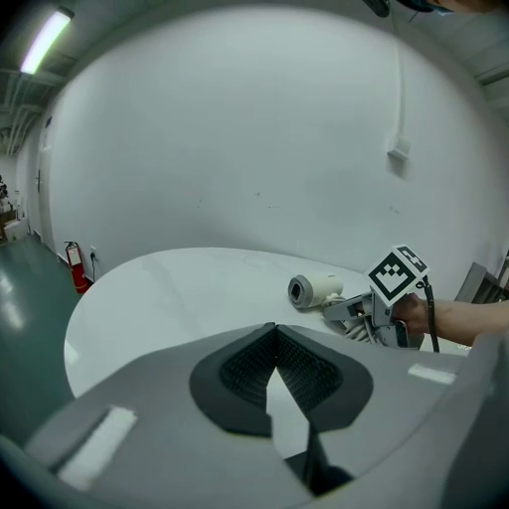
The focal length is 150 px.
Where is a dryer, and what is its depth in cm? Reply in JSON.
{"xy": [314, 289], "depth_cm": 30.1}
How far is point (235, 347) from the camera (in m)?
0.066
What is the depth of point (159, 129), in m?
0.490
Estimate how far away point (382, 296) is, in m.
0.187
